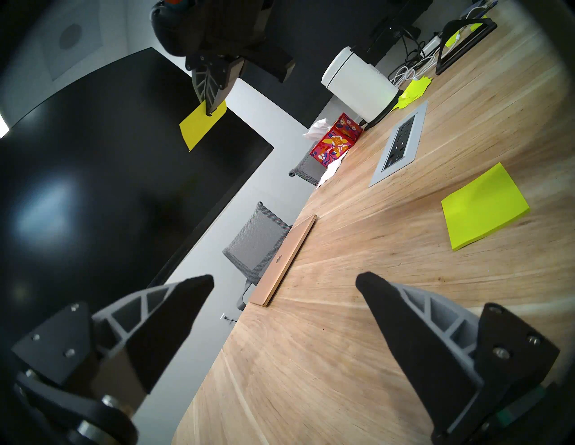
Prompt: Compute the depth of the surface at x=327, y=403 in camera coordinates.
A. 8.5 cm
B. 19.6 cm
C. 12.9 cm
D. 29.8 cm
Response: B

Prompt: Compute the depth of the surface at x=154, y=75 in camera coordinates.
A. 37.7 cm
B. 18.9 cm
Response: A

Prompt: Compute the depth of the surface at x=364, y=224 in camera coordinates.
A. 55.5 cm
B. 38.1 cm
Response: B

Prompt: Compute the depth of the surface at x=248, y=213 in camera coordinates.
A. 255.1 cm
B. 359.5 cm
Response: A

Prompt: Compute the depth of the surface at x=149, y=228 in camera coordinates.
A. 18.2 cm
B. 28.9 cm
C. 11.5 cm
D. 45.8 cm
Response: B

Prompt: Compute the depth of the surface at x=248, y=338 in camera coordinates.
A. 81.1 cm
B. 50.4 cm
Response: B

